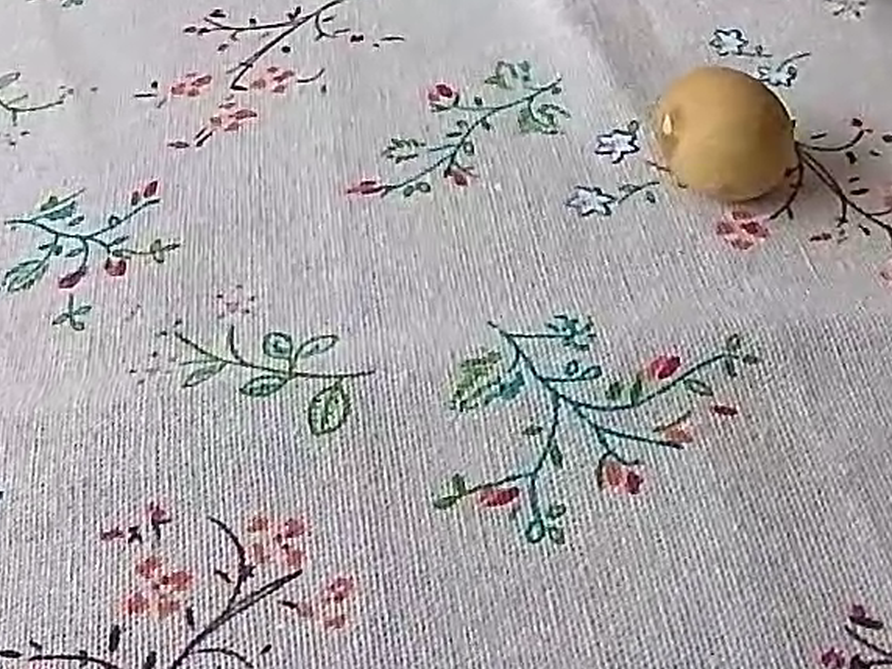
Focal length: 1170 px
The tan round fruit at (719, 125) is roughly 26 mm across.
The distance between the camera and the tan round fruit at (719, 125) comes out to 205 mm.
